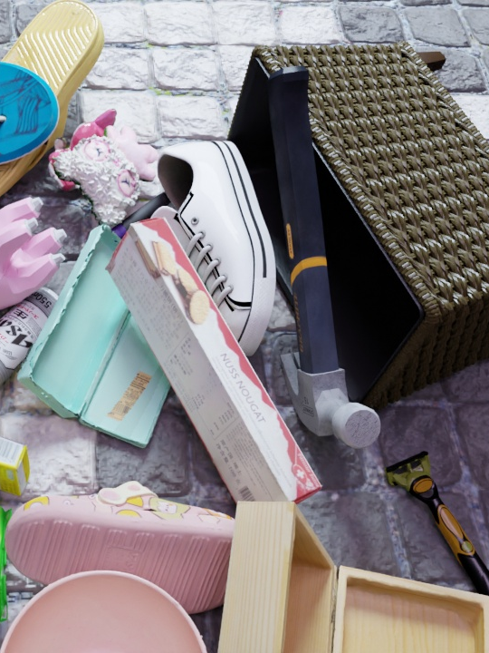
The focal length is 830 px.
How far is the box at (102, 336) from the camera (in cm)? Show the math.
Edges: (118, 236), (36, 397)
True size across the view ≈ 16.8 cm
Apparent size = sqrt((118 - 36)^2 + (397 - 236)^2) = 181 px
Distance = focal length * true size / apparent size = 830 * 16.8 / 181 = 77.0 cm
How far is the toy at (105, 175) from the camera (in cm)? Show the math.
Edges: (60, 186), (133, 131)
True size across the view ≈ 9.5 cm
Apparent size = sqrt((133 - 60)^2 + (186 - 131)^2) = 91 px
Distance = focal length * true size / apparent size = 830 * 9.5 / 91 = 86.6 cm
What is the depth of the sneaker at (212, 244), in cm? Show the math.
Edges: (182, 143), (254, 352)
True size across the view ≈ 21.4 cm
Apparent size = sqrt((254 - 182)^2 + (352 - 143)^2) = 221 px
Distance = focal length * true size / apparent size = 830 * 21.4 / 221 = 80.4 cm
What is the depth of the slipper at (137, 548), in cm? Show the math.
Edges: (7, 524), (228, 567)
True size across the view ≈ 17.9 cm
Apparent size = sqrt((228 - 7)^2 + (567 - 524)^2) = 225 px
Distance = focal length * true size / apparent size = 830 * 17.9 / 225 = 66.0 cm
